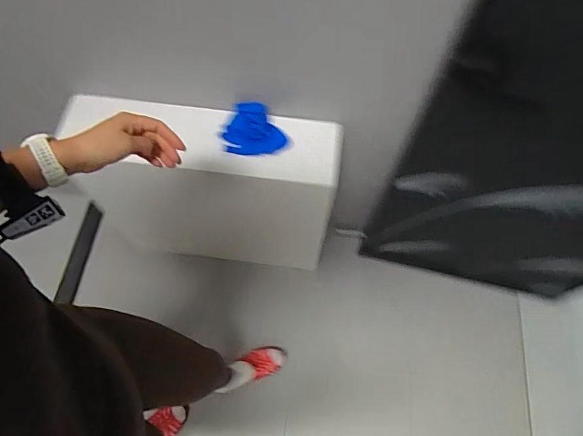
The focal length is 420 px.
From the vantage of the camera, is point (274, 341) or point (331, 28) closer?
point (331, 28)

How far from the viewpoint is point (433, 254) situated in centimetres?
142.3

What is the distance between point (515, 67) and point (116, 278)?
1.28 meters

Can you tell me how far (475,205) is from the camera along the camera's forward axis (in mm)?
1080

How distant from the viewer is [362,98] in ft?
2.79

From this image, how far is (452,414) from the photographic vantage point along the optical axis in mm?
1330

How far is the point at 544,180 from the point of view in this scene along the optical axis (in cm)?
93.5

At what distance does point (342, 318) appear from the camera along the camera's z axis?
1.52 metres

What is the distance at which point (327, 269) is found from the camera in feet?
5.08

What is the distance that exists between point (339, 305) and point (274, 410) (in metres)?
0.42

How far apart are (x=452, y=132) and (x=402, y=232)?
518 mm

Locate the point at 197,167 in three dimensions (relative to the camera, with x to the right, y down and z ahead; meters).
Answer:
(-0.216, -0.117, 0.969)

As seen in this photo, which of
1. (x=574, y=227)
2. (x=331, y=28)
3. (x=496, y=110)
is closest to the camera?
(x=331, y=28)

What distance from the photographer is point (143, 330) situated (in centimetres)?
72.7

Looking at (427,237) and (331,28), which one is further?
(427,237)

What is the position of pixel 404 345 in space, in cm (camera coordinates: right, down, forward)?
(38.7, 43.8, 144.6)

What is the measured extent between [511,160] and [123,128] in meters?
0.77

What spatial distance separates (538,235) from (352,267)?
603 mm

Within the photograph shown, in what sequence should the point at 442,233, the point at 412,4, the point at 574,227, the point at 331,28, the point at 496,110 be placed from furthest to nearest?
the point at 442,233
the point at 574,227
the point at 496,110
the point at 331,28
the point at 412,4

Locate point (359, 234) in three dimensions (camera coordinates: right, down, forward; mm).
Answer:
(238, 59, 1483)

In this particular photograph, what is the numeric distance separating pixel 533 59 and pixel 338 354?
3.641ft

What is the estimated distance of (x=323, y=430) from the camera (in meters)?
1.34

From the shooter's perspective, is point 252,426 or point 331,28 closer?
point 331,28
